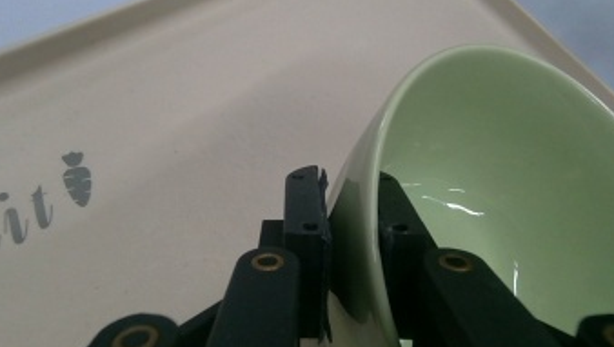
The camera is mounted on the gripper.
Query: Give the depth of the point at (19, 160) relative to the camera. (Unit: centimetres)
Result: That's 12.4 centimetres.
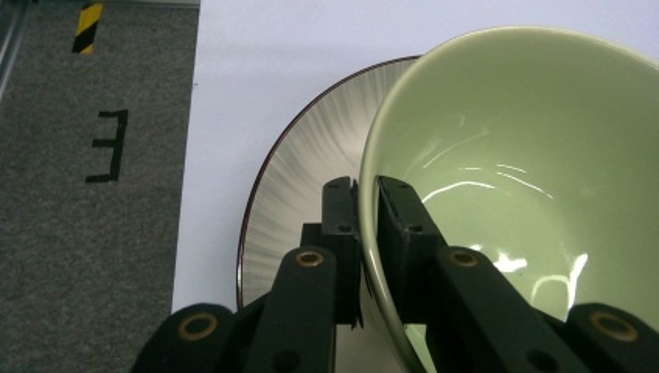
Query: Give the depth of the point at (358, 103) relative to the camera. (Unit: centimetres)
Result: That's 14.2 centimetres.
